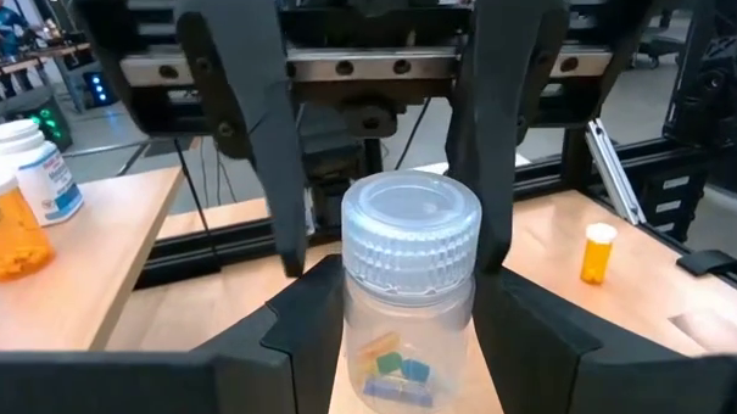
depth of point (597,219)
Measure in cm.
~51.3 centimeters
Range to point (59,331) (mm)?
~219 millimeters
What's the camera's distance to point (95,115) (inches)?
~185.9 inches
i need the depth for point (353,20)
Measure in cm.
~13.0 centimeters
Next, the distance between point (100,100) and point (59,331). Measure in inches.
~224.6 inches
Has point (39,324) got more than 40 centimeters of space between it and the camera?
No
